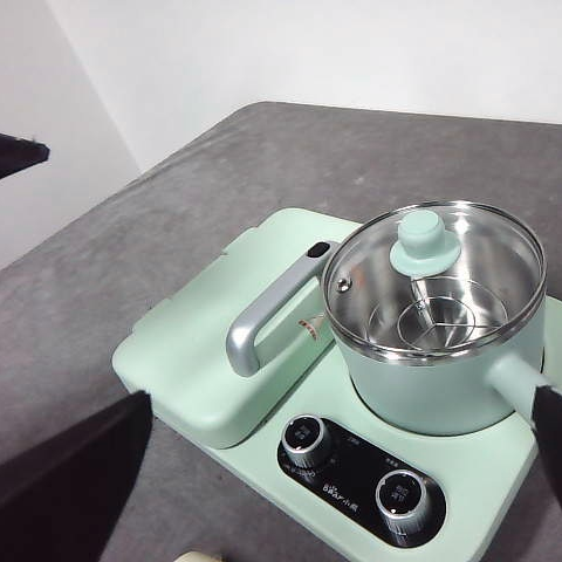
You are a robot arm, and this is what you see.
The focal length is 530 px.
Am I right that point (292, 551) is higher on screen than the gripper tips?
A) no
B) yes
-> A) no
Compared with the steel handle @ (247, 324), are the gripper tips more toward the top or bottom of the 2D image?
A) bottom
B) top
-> A) bottom
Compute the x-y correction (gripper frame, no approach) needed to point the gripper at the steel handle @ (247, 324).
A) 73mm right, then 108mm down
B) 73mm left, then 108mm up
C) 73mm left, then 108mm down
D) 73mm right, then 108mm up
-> C) 73mm left, then 108mm down
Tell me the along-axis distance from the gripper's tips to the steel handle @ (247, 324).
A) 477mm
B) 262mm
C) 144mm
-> B) 262mm
